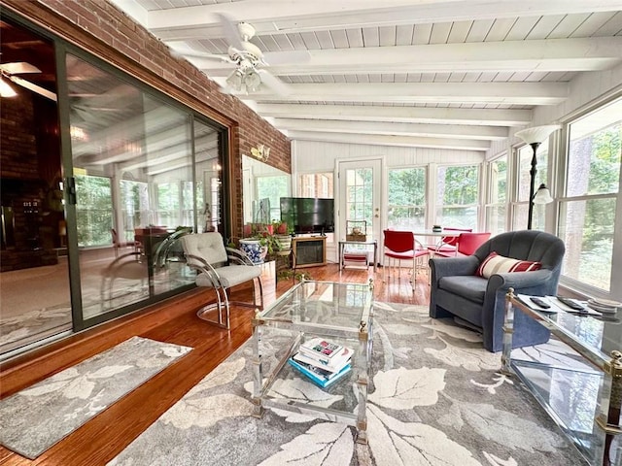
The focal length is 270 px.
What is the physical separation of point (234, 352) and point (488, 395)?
1614mm

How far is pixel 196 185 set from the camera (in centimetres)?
316

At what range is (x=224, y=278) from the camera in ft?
8.02

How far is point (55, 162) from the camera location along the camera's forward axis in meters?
3.29

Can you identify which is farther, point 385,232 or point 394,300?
point 385,232

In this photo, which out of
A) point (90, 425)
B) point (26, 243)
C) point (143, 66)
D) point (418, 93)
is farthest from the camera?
point (26, 243)

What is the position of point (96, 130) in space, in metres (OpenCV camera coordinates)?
(-1.79, -0.86, 2.24)

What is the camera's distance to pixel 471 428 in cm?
126

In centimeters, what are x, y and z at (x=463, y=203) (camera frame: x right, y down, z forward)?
(264, -52, 465)

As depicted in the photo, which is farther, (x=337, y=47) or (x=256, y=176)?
(x=256, y=176)

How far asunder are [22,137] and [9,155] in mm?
422

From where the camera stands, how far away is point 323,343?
1.67 m

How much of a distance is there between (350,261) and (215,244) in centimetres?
242

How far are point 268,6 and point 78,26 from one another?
130cm

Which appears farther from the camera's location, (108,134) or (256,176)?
(256,176)

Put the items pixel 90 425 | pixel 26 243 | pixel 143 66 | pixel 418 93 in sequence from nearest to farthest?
pixel 90 425 < pixel 143 66 < pixel 418 93 < pixel 26 243

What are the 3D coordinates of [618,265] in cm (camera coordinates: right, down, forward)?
(234, 25, 203)

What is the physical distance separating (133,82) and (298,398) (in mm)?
2828

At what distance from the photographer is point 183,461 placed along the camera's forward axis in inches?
42.9

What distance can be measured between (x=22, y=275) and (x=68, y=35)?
3365 mm

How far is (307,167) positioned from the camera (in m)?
5.50

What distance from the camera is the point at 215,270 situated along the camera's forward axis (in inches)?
102

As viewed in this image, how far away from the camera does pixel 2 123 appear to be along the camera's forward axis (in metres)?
3.21
